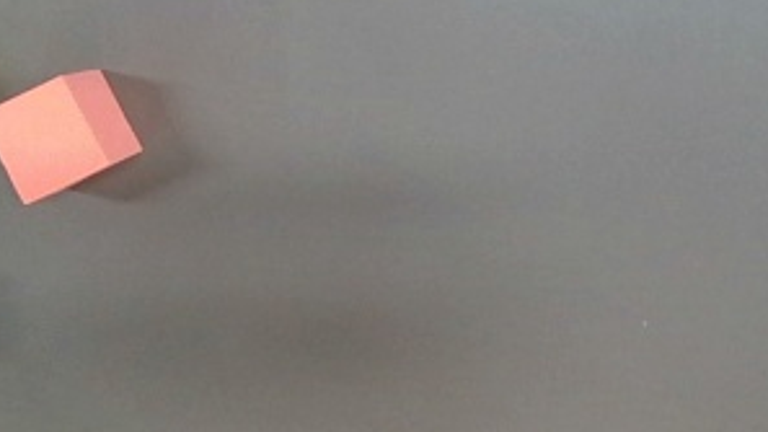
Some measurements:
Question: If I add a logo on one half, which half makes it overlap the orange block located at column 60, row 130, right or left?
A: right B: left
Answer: B

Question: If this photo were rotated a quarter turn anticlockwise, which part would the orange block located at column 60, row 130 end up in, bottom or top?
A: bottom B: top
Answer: A

